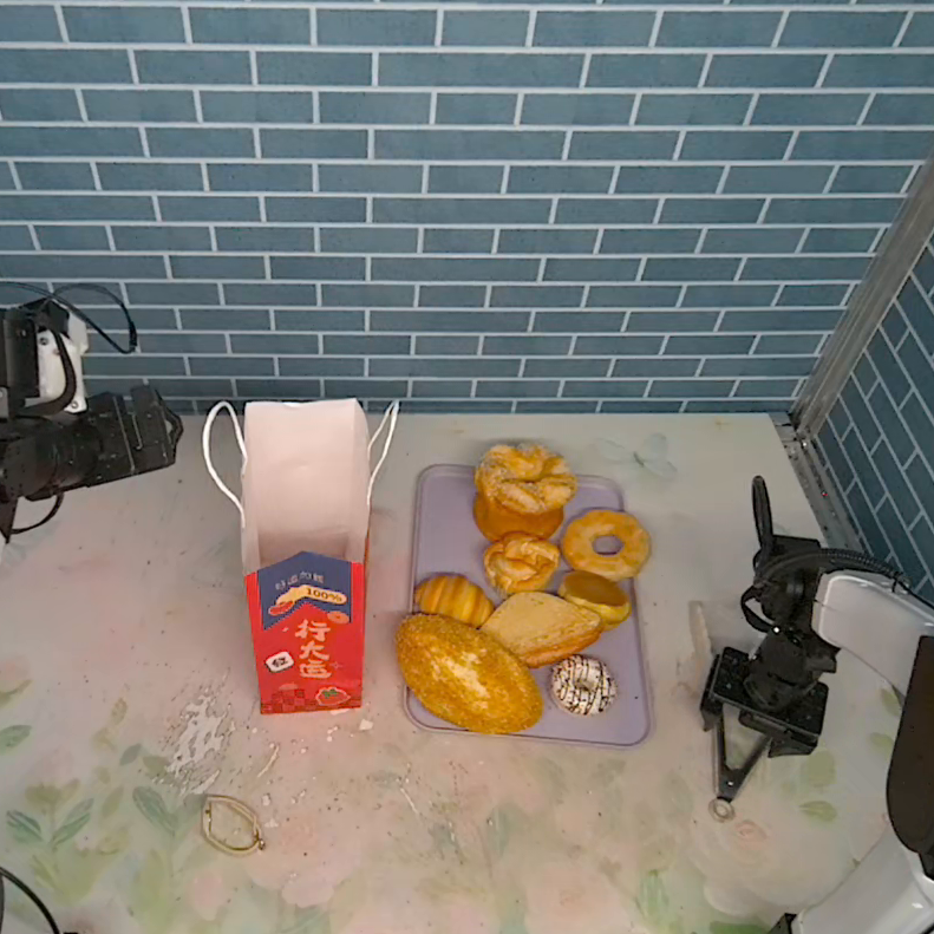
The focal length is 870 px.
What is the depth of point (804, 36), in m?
0.887
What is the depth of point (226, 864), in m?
0.852
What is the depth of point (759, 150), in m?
0.979
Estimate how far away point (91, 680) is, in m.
0.983
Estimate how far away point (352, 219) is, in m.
1.042
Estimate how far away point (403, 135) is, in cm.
96.4
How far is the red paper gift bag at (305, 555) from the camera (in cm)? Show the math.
Edges: (305, 393), (305, 717)
True size ≈ 34.8 cm
Size in pixels = 717 - 393 = 324 px
Depth = focal length × true size / size in pixels = 870 × 34.8 / 324 = 93.4 cm
